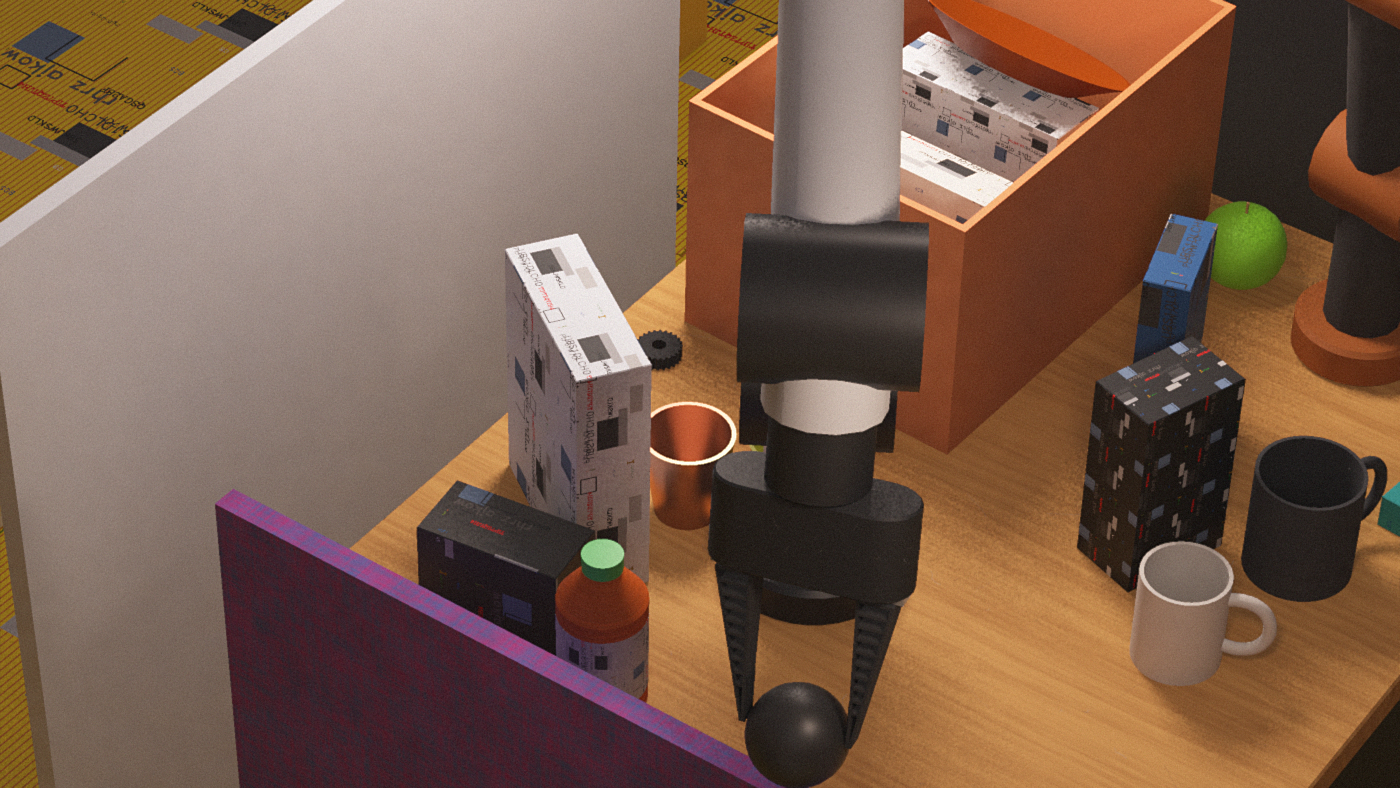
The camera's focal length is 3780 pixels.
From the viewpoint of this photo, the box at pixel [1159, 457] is 9.0 ft away.
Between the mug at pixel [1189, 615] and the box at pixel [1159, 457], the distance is 0.4 ft.
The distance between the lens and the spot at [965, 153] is 10.0 ft.
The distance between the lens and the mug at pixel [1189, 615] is 8.9 ft.
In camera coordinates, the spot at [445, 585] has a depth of 9.1 ft.
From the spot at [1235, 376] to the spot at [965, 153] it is 1.3 ft.
